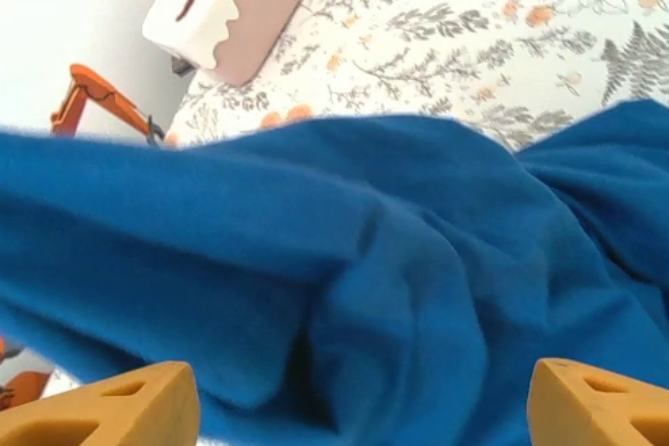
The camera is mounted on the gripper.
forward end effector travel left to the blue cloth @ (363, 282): 54 millimeters
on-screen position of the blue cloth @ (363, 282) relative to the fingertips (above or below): above
